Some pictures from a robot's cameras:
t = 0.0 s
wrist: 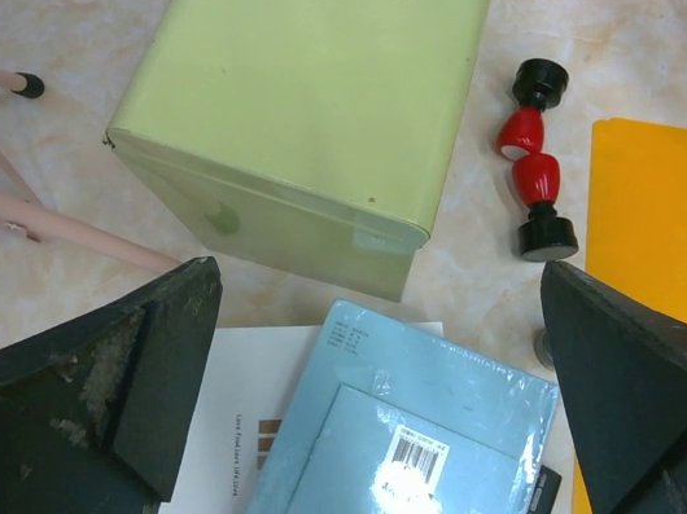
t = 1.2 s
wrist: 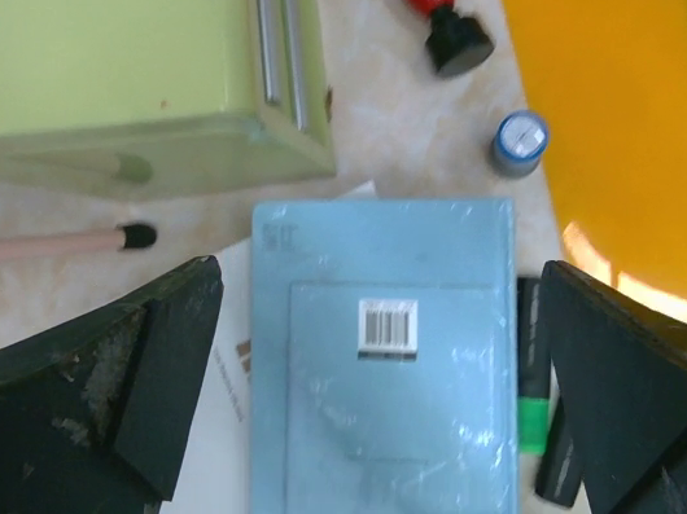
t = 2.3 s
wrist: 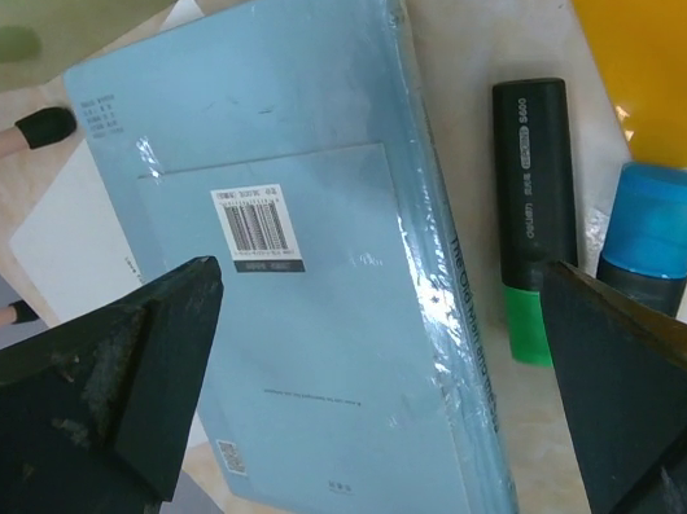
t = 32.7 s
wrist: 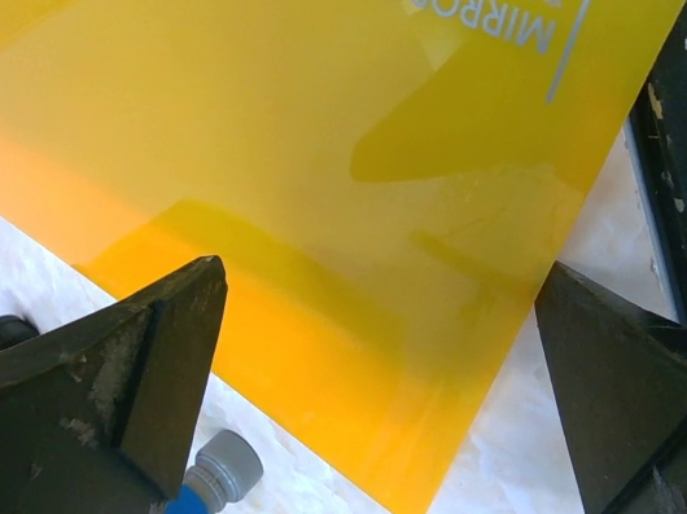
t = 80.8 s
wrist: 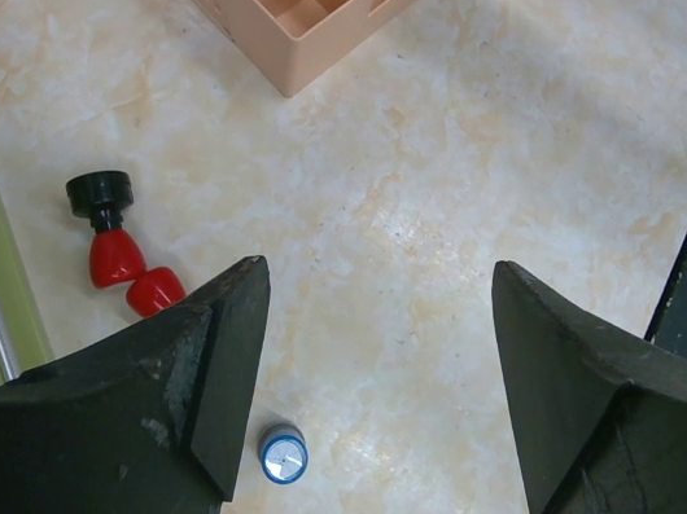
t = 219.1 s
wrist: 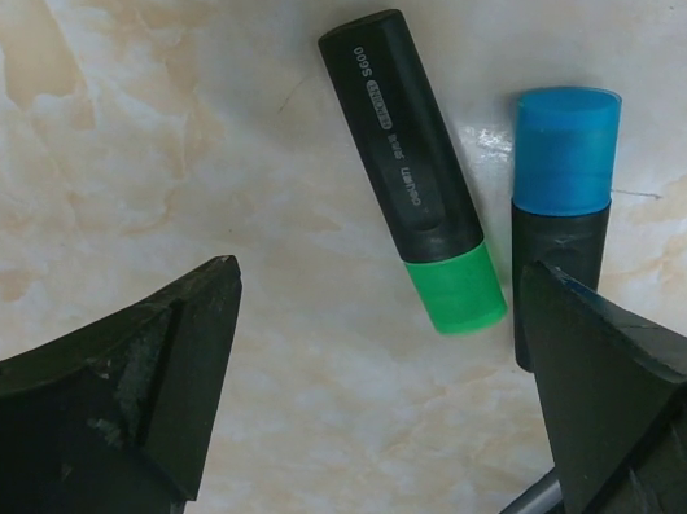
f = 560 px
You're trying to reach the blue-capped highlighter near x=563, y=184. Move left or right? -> right
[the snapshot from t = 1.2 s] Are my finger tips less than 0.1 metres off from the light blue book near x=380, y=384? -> No
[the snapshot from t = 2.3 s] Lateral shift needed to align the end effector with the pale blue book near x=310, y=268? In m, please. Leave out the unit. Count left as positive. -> 0.022
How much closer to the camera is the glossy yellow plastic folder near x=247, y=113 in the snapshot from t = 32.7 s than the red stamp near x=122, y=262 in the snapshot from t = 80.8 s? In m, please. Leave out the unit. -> 0.205
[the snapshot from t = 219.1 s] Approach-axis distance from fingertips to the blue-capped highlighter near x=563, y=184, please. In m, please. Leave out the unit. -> 0.020
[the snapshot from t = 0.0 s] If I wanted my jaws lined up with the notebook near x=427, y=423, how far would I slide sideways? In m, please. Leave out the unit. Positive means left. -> -0.030
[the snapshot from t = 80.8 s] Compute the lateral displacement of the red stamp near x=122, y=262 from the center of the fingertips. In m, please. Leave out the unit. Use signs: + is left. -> 0.168
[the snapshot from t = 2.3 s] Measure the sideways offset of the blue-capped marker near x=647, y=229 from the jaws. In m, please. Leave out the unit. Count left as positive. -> -0.084
